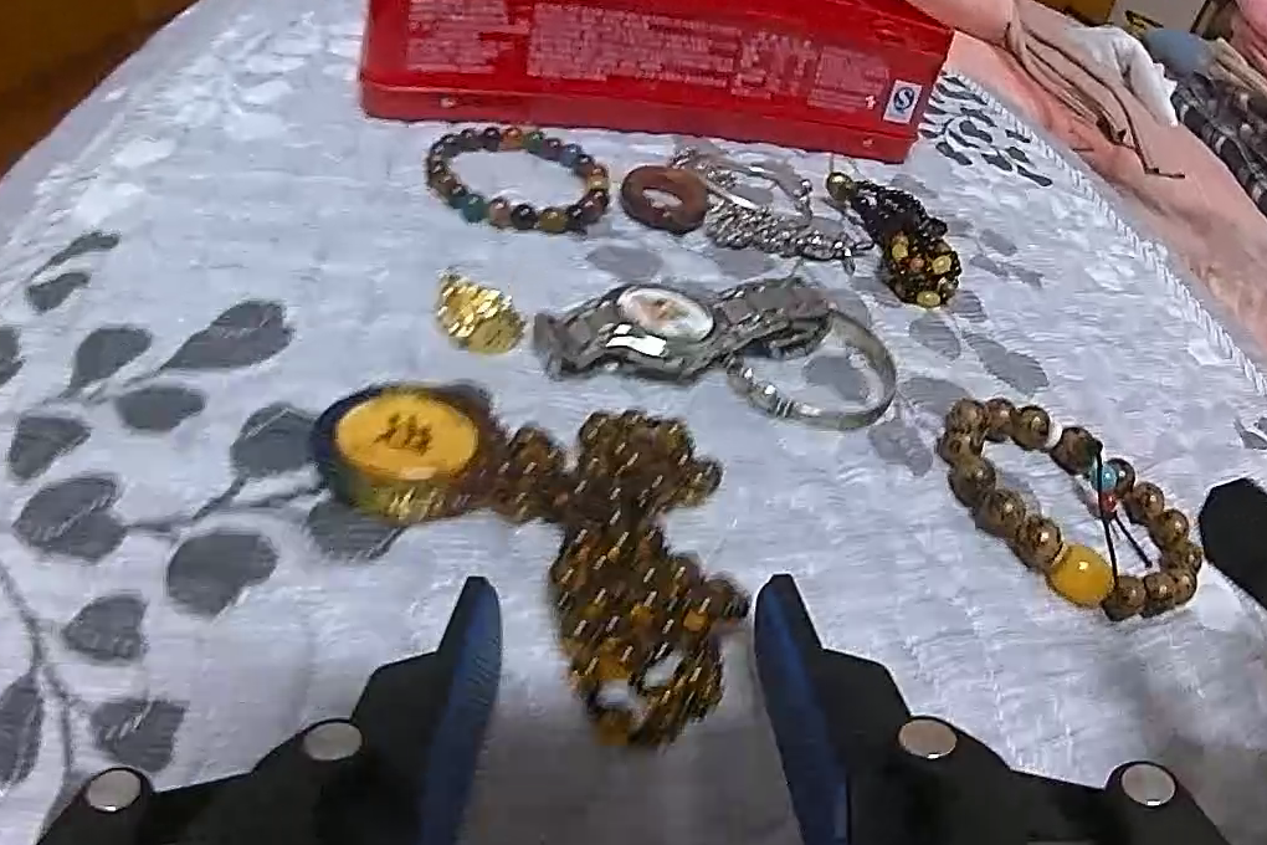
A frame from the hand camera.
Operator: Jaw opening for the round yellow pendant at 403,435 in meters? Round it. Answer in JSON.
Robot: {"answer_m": 0.03}
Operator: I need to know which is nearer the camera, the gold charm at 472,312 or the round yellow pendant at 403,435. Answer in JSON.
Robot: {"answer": "round yellow pendant"}
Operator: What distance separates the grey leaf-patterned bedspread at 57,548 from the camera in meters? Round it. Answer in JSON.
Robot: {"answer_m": 0.11}
